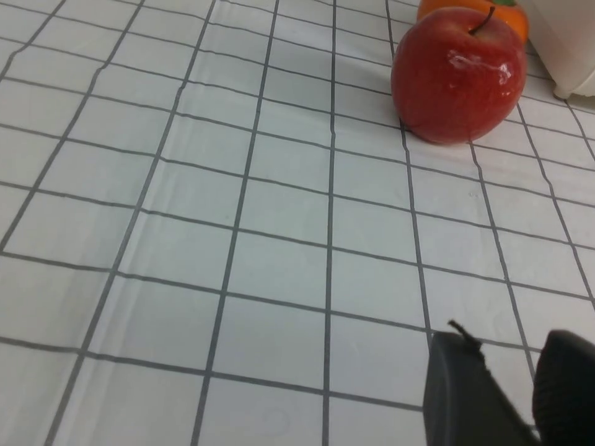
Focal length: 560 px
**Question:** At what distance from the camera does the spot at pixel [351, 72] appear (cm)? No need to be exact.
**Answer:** 41

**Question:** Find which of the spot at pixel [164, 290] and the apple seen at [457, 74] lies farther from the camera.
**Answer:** apple seen at [457, 74]

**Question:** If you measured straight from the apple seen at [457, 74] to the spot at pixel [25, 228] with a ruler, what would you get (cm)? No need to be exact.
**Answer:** 24

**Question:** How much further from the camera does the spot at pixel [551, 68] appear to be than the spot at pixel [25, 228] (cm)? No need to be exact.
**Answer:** 20

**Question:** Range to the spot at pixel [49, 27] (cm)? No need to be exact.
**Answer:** 35

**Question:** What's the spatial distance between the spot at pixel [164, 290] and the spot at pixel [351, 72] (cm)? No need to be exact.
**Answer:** 24

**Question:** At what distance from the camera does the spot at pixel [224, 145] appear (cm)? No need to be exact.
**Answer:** 32

